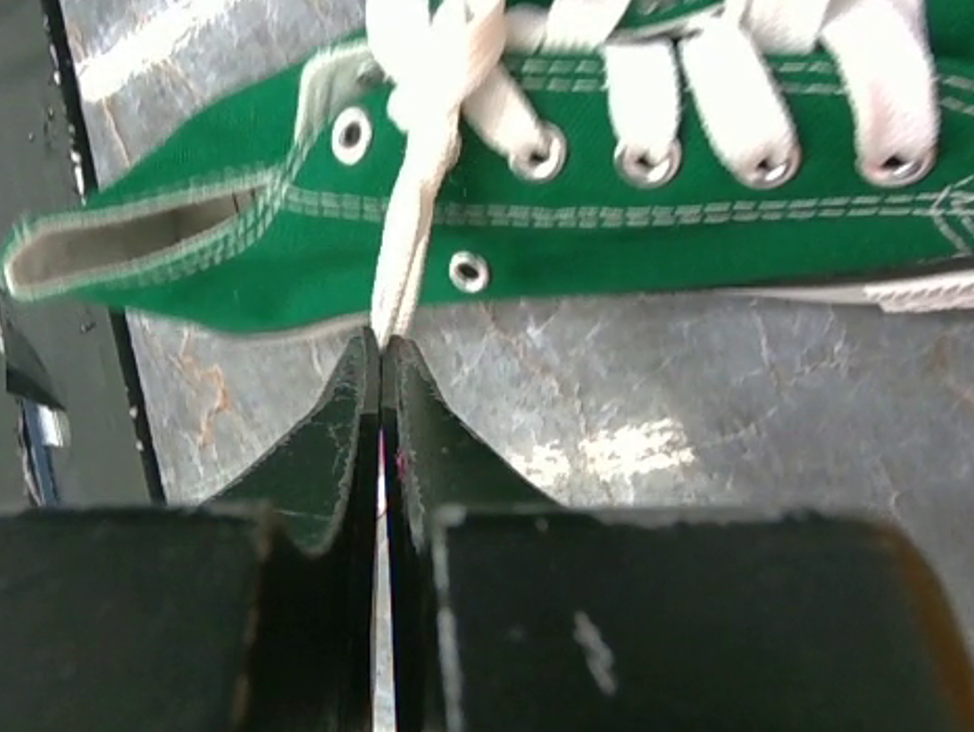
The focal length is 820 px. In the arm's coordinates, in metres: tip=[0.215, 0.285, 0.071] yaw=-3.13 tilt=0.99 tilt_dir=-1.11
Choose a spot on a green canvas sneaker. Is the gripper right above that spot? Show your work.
Green canvas sneaker: pixel (801, 90)
Spot straight below the gripper: (526, 329)
Error right in the image ~ 0.068 m
Error up in the image ~ 0.042 m
Image right, in the arm's axes = (cos(yaw), sin(yaw)) = (cos(-3.13), sin(-3.13)) = (-1.000, -0.012)
Image up, in the arm's axes = (-sin(yaw), cos(yaw)) = (0.012, -1.000)
Move = error right * image right + error up * image up = 0.068 * (-1.000, -0.012) + 0.042 * (0.012, -1.000) = (-0.067, -0.043) m
Target = tip + move = (0.215, 0.285) + (-0.067, -0.043) = (0.148, 0.242) m
Distance to move = sqrt((-0.067)**2 + (-0.043)**2) = 0.080 m
Lined up (within 0.02 m)? 0.080 >= 0.02, so no
